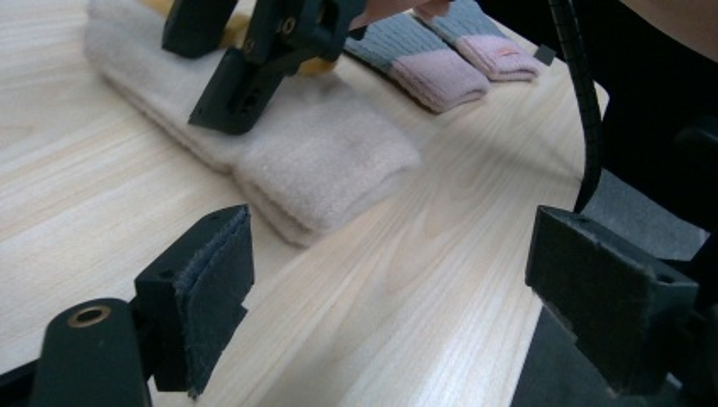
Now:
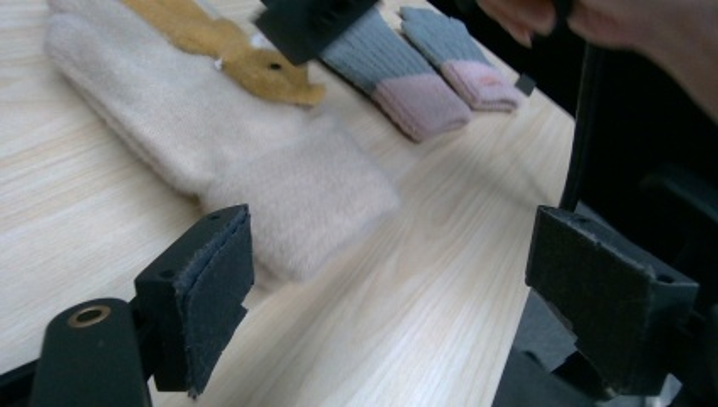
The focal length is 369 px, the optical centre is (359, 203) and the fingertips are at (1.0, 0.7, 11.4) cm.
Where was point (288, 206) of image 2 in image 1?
[310, 163]
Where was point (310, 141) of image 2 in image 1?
[328, 108]
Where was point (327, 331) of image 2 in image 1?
[361, 283]
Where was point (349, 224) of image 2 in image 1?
[370, 175]
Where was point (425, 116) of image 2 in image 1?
[442, 86]
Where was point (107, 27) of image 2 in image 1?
[137, 29]
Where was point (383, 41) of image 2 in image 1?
[396, 23]
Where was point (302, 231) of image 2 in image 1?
[325, 183]
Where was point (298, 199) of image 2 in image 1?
[320, 157]
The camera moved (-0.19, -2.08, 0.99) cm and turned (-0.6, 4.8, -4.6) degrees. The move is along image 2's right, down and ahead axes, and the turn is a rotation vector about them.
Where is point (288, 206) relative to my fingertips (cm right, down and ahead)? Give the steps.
Same point in image 1: (310, 163)
Lens distortion: small
Without the rotation = (310, 163) rotated by (0.6, -4.8, 4.6) degrees = (282, 153)
Disparity in y = 153 − 206 = -53 px
Pixels from centre = 153 − 203 = -50 px
Depth = (focal length × move down − pixels from centre × move ahead) / disparity = (369 × (-2.08) − (-50) × 0.99) / (-53) = (-767.52 − (-49.5)) / (-53) = -718.02 / (-53) = 13.5 cm
Right of the camera = (x − centre x) × depth / focal length = (288 − 359) × 13.5 / 369 = -2.6 cm
Down from the camera = (y − centre y) × depth / focal length = (206 − 203) × 13.5 / 369 = 0.1 cm
Offset = (right, down, depth) − fingertips = (-2.6, 0.1, 13.5) − (1.0, 0.7, 11.4) = (-3.6, -0.6, 2.1) cm
Would closing now pinch that exact spot? no
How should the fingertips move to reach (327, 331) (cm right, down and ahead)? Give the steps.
Same point in image 1: (361, 283)
Lens distortion: small
Without the rotation = (361, 283) rotated by (0.6, -4.8, 4.6) degrees = (324, 278)
Disparity in y = 278 − 331 = -53 px
Pixels from centre = 278 − 203 = 75 px
Depth = (focal length × move down − pixels from centre × move ahead) / disparity = (369 × (-2.08) − 75 × 0.99) / (-53) = (-767.52 − 74.25) / (-53) = -841.77 / (-53) = 15.9 cm
Right of the camera = (x − centre x) × depth / focal length = (327 − 359) × 15.9 / 369 = -1.4 cm
Down from the camera = (y − centre y) × depth / focal length = (331 − 203) × 15.9 / 369 = 5.5 cm
Offset = (right, down, depth) − fingertips = (-1.4, 5.5, 15.9) − (1.0, 0.7, 11.4) = (-2.4, 4.8, 4.5) cm
Would closing now pinch that exact spot? no
